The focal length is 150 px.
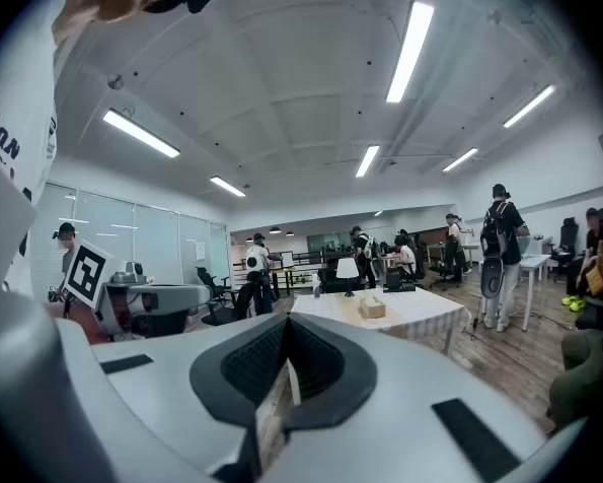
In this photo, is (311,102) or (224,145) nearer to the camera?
(311,102)

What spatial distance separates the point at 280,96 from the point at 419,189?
473.2 cm

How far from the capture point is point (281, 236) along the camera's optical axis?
608.8 cm

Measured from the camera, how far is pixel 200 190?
3671 mm

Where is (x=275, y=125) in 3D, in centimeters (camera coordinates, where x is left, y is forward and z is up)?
(49.9, 259.9, 232.2)

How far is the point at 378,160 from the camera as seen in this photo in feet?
12.605

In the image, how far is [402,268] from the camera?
2.938 metres

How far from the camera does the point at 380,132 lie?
2.848 m

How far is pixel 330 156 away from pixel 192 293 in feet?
14.780

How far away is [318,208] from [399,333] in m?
4.193

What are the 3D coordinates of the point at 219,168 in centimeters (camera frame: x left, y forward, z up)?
(215.0, 350.3, 192.2)

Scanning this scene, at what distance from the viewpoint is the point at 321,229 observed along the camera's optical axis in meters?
5.935

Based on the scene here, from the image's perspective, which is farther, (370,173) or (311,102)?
(370,173)

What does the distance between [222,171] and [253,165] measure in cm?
88.7

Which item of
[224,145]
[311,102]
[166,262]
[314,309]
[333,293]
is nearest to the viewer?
[314,309]

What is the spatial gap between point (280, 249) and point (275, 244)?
292mm

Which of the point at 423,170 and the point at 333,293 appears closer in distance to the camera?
the point at 333,293

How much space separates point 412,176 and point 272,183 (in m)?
4.672

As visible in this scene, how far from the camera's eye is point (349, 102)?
213.7 cm

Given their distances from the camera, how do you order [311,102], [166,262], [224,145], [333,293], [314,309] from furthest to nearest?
[224,145] → [166,262] → [311,102] → [333,293] → [314,309]

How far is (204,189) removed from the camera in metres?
3.821

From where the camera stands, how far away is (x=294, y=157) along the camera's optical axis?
3796 mm

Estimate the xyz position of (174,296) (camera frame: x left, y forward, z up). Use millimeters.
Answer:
(152, 146, -68)
